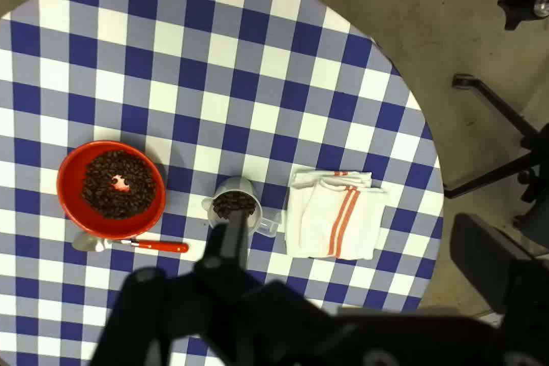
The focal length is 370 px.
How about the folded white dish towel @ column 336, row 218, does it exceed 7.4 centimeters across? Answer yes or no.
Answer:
yes
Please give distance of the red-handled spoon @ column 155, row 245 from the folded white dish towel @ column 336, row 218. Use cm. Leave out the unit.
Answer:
32.3
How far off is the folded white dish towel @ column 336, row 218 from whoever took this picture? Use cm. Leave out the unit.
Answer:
65.3
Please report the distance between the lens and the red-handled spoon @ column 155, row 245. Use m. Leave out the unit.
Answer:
0.659
